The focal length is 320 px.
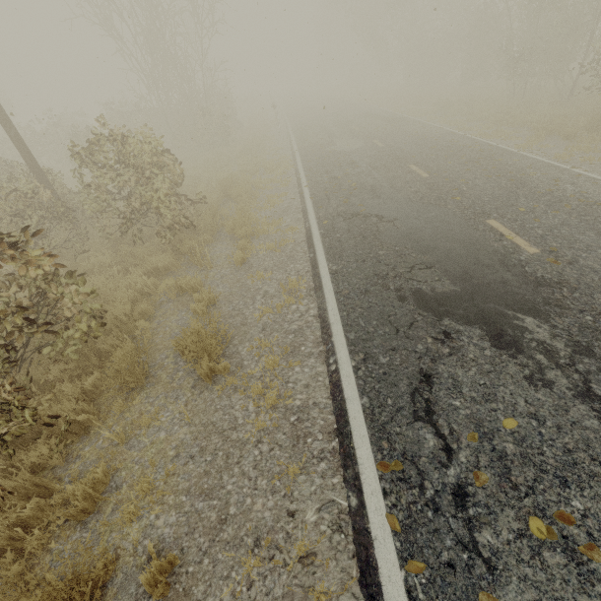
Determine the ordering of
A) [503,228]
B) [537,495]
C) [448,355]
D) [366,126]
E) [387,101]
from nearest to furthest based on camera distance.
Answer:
[537,495]
[448,355]
[503,228]
[366,126]
[387,101]

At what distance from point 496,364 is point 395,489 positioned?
6.41 feet

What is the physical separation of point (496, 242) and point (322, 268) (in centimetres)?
329

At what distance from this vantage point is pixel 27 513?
3.29 metres

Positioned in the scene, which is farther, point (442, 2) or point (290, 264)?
point (442, 2)

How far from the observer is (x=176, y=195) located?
29.0 ft

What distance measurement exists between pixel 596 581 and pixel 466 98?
26735mm

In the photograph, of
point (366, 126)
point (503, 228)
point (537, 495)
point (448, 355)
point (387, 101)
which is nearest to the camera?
point (537, 495)

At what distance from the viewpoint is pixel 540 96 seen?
681 inches

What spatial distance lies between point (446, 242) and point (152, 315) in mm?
6003

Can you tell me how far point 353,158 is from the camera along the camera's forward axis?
12646mm

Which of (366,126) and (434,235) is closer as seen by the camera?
(434,235)

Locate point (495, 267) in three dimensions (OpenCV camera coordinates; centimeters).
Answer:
(328, -56, 526)

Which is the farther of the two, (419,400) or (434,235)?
(434,235)

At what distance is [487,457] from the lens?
2.96m

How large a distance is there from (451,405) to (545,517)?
115 centimetres

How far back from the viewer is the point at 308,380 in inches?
168

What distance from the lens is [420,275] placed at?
5.47m

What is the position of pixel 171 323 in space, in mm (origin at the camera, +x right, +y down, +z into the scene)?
(-2392, 431, 5914)

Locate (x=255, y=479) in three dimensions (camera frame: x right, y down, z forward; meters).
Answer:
(-0.48, 1.91, 3.37)

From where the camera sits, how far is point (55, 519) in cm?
333

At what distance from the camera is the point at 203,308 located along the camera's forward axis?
230 inches
